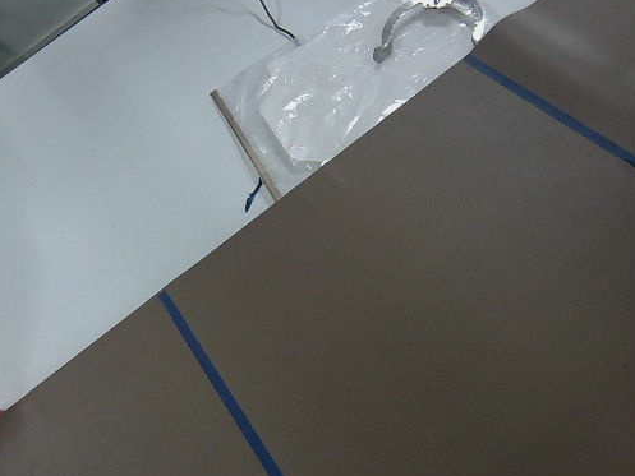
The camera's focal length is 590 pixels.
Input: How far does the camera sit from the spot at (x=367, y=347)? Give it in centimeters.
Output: Roughly 50.8 cm.
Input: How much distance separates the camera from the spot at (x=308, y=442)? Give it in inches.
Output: Roughly 18.9 in.
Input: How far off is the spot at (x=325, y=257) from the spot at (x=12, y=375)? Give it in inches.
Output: Roughly 17.3 in.
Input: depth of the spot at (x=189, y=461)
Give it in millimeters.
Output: Roughly 497 mm.
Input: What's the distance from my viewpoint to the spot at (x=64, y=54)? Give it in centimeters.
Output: Roughly 102.8 cm.
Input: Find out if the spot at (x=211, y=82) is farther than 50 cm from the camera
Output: Yes.
